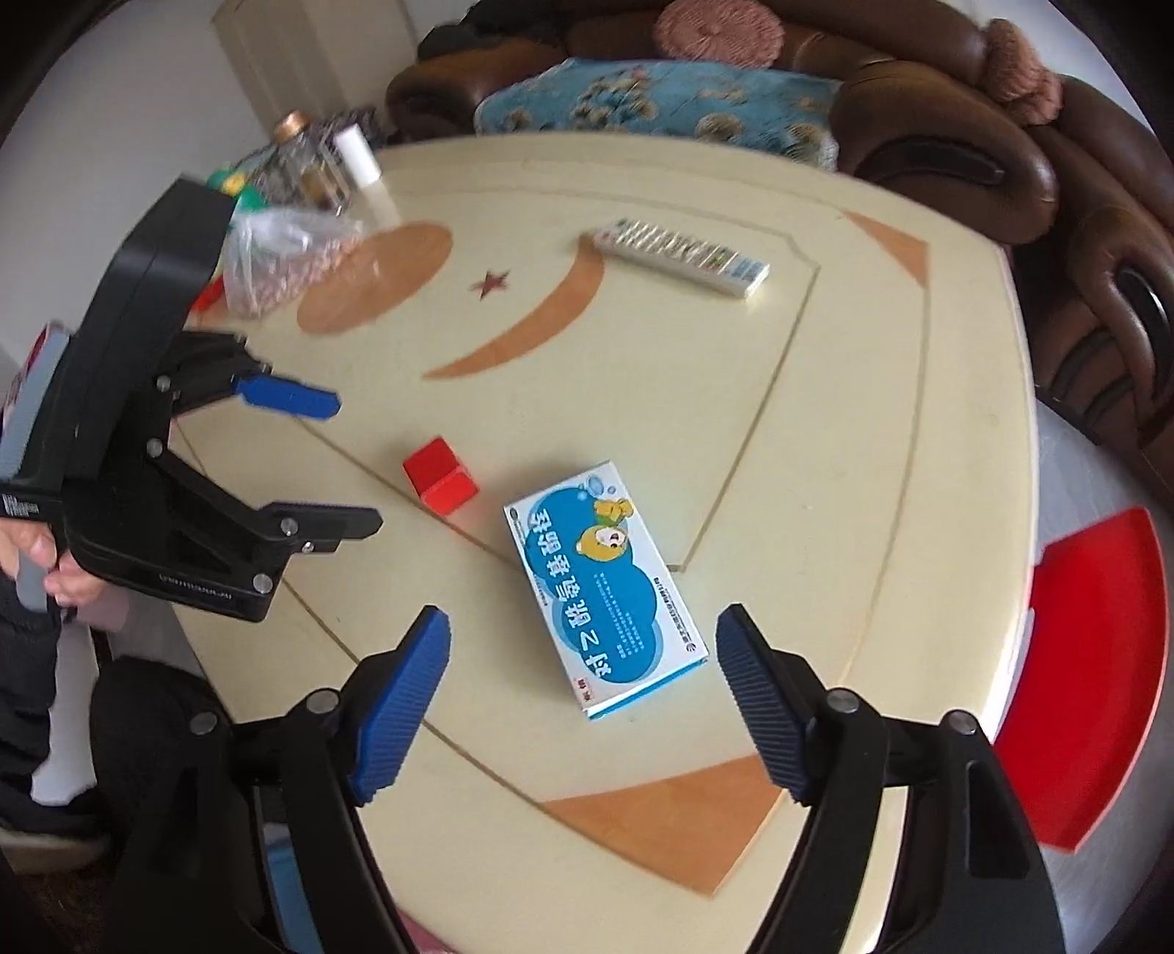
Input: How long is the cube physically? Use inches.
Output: 1.6 inches
